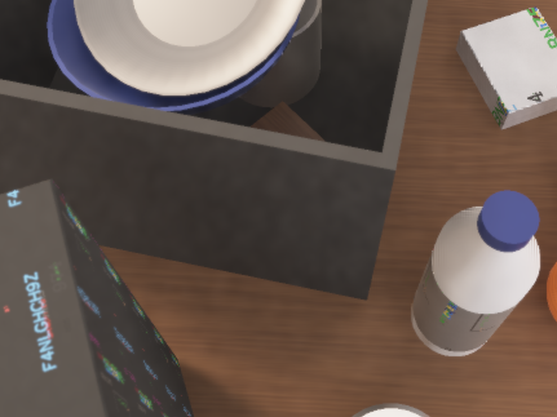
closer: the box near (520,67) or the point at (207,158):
the point at (207,158)
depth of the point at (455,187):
612 mm
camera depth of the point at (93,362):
264 mm
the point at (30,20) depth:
603 mm
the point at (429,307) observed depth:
504 mm
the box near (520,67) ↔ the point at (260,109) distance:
216 mm
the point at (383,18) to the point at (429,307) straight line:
288 mm
